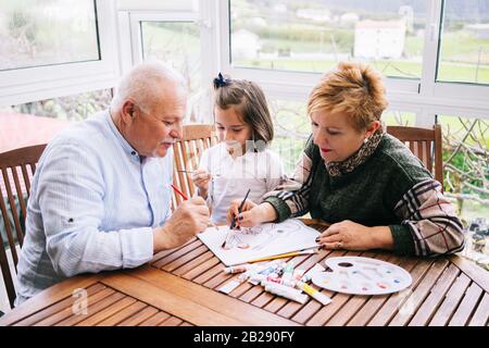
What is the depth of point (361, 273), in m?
1.221
